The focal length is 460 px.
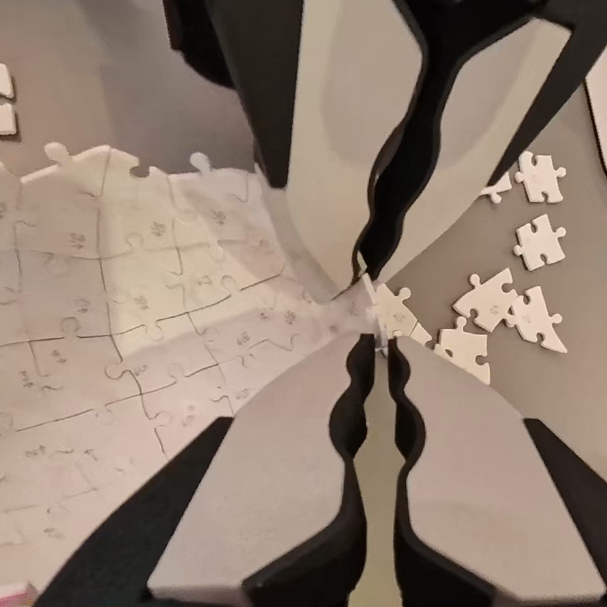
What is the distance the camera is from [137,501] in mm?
76

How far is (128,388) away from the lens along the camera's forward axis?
0.568 ft

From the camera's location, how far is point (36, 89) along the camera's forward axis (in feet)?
0.708

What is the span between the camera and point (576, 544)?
0.191 ft

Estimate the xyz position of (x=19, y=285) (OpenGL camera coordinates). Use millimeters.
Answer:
(-81, 2, -155)

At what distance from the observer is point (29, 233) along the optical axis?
0.505 ft

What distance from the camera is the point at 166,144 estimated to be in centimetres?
22.2

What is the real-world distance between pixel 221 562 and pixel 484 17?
11.6 cm

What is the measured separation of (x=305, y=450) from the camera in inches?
3.27

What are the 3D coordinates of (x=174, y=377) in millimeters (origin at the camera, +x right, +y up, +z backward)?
(-46, -30, -177)

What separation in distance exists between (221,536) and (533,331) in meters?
0.221

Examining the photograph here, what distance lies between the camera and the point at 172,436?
17.5 centimetres

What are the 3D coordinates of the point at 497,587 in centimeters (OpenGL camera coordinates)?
(2.6, -3.9, -5.4)

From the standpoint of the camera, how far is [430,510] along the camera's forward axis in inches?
2.66
